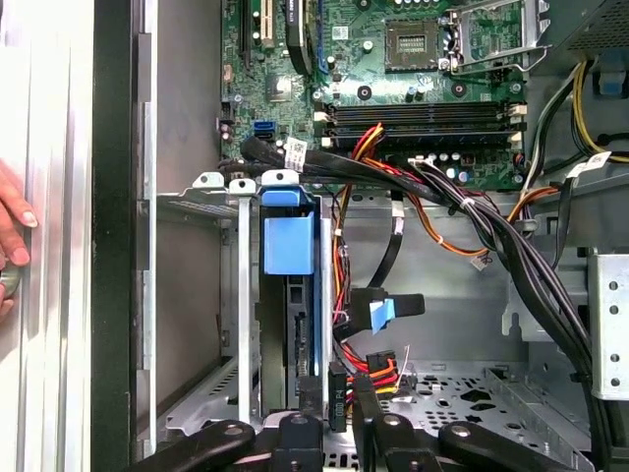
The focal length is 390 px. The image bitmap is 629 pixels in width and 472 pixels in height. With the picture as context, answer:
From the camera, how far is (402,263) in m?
0.327

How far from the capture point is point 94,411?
0.168 m

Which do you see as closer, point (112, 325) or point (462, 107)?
point (112, 325)

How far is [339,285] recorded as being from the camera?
10.25 inches

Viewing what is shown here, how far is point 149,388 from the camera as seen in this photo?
17.5 cm

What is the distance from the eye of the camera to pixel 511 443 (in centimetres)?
10.1

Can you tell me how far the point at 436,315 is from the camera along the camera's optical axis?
32.4cm

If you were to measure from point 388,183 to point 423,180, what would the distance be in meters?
0.025

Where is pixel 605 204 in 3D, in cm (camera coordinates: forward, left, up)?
(20.6, -15.6, 1.9)

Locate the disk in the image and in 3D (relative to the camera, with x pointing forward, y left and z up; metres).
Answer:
(288, 245), at (0.178, 0.011, -0.002)

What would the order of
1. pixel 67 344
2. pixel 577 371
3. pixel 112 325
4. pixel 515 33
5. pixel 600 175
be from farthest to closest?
pixel 67 344 → pixel 515 33 → pixel 600 175 → pixel 577 371 → pixel 112 325

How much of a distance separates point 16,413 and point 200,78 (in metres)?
0.350

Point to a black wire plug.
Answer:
[338,391]

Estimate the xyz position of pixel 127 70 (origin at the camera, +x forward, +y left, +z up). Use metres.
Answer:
(0.170, 0.082, 0.075)

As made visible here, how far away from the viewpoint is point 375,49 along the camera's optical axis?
316mm

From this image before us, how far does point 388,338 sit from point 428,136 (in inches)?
6.52

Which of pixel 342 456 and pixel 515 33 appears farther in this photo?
pixel 515 33

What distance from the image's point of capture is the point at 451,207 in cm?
25.6

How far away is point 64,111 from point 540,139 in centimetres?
41.6
